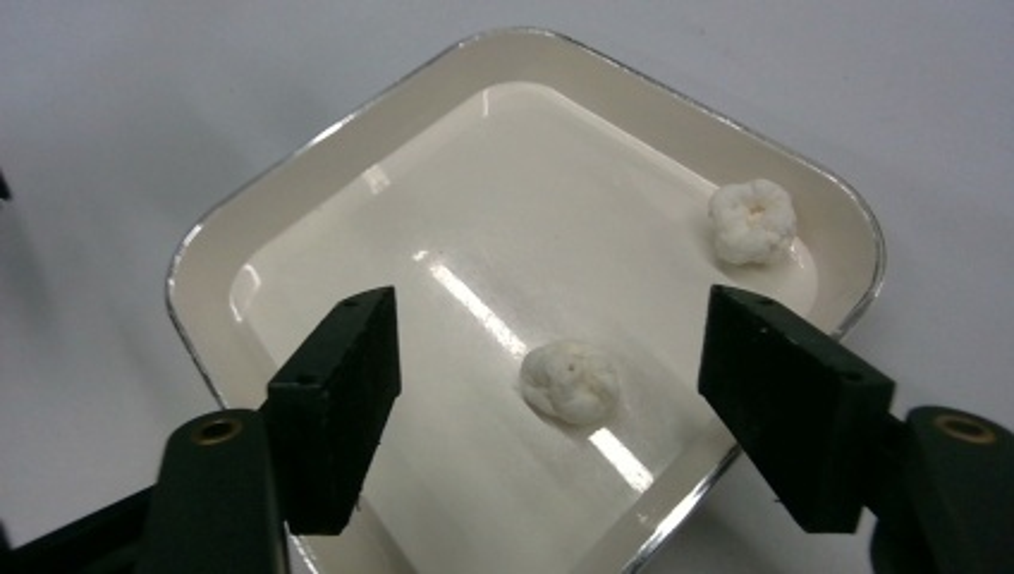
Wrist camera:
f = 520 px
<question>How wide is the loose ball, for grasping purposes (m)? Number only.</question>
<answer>0.024</answer>
